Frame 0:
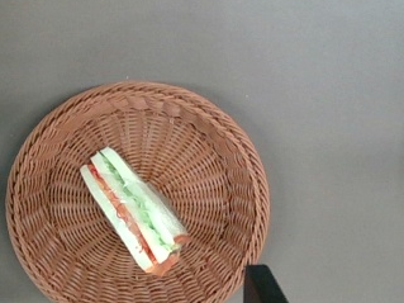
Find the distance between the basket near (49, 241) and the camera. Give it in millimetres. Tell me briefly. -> Roughly 576 mm.
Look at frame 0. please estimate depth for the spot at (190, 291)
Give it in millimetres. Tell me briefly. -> Estimated at 600 mm.
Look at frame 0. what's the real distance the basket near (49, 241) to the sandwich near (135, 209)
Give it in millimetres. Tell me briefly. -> Roughly 139 mm.
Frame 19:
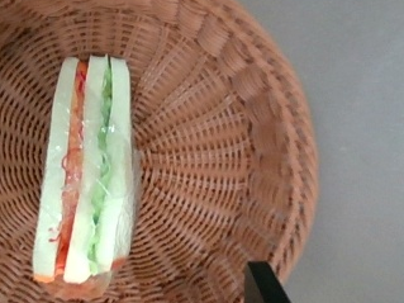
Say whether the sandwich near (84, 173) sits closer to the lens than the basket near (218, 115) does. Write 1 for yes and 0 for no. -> 1
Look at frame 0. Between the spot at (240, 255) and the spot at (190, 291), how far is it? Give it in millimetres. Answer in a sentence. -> It's about 76 mm.
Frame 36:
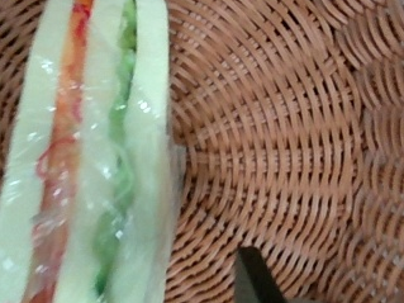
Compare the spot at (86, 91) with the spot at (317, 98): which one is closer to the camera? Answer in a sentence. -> The nearer one is the spot at (86, 91).
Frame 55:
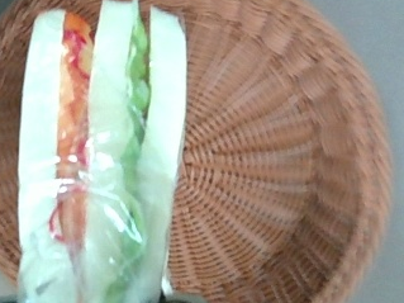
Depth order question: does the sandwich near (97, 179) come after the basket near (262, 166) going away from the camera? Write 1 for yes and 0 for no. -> 0
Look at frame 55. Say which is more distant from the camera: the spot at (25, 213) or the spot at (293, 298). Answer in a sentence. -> The spot at (293, 298) is farther.
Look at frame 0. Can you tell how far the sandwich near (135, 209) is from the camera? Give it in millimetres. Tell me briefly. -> Approximately 508 mm.
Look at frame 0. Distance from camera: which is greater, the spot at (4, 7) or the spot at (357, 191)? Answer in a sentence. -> My answer is the spot at (357, 191).
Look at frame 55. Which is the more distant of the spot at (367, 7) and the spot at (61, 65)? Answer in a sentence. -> It's the spot at (367, 7).
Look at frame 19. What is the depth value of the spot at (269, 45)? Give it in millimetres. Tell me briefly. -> Depth: 296 mm.
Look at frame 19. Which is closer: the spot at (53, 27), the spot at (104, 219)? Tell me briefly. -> Looks like the spot at (104, 219).
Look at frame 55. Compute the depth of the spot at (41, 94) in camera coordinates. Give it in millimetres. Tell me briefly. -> Depth: 123 mm.
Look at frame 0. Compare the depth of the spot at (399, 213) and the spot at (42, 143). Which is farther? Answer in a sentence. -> That would be the spot at (399, 213).
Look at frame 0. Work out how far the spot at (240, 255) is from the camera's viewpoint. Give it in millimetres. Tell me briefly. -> Close to 584 mm.
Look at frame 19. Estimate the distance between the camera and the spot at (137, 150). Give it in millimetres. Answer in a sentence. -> It's about 351 mm away.
